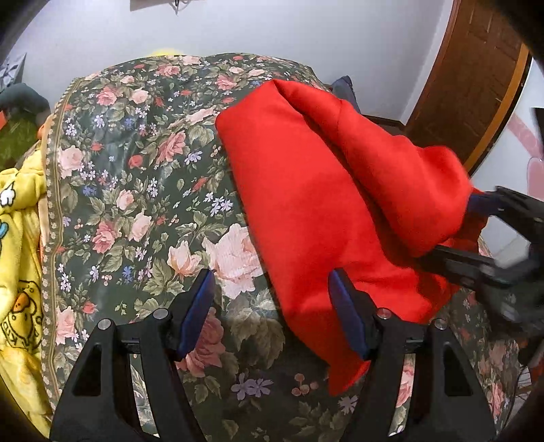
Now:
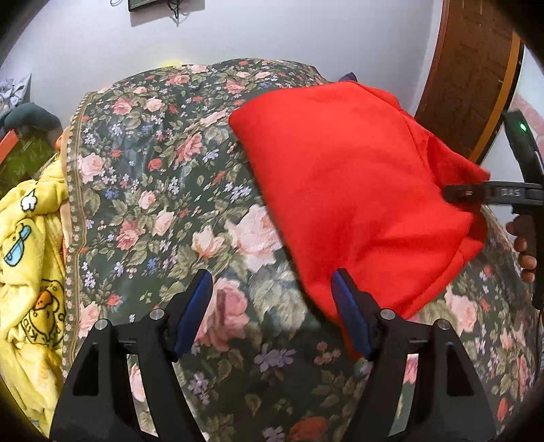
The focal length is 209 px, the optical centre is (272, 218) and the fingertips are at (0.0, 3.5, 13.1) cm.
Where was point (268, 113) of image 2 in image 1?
[258, 116]
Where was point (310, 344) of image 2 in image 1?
[288, 375]
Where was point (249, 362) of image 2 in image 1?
[226, 390]
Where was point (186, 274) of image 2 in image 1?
[161, 291]
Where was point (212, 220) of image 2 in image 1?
[189, 234]
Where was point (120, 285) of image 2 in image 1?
[95, 291]
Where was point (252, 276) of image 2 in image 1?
[230, 303]
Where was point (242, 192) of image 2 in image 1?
[223, 206]
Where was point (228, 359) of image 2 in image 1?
[205, 384]
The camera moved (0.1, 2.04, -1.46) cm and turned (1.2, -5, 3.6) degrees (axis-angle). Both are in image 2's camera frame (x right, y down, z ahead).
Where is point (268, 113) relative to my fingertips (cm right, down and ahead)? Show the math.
In image 1: (258, 116)
Lens distortion: too large to triangulate
Estimated depth ≈ 16.6 cm
Right of the camera ≈ -0.4 cm
Down from the camera ≈ -9.2 cm
From the fingertips = (right, down, depth) − fingertips = (-0.4, -9.2, 16.6) − (0.0, 3.5, 13.1) = (-0.4, -12.7, 3.5) cm
Is that point where the fingertips would close? no
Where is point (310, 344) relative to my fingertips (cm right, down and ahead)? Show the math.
In image 1: (288, 375)
Lens distortion: too large to triangulate
Estimated depth ≈ 11.9 cm
Right of the camera ≈ 2.5 cm
Down from the camera ≈ 8.4 cm
From the fingertips = (right, down, depth) − fingertips = (2.5, 8.4, 11.9) − (0.0, 3.5, 13.1) = (2.5, 4.9, -1.2) cm
Is that point where the fingertips would close? no
